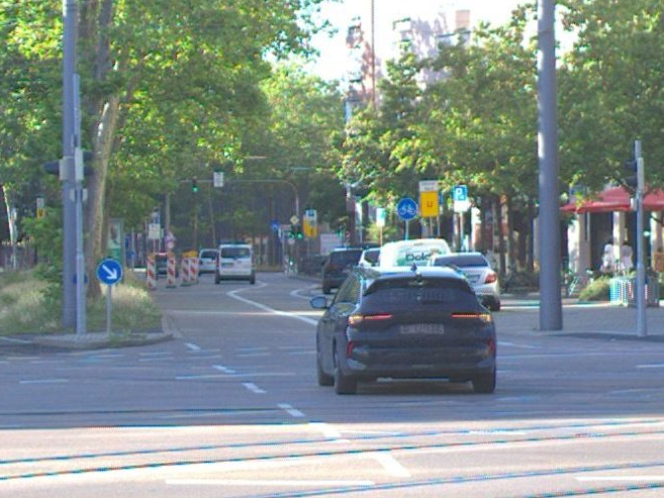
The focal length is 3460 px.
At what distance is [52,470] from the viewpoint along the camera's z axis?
987 inches

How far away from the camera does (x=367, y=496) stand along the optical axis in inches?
852

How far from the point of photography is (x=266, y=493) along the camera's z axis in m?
22.3

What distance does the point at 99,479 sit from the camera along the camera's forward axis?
77.1 ft
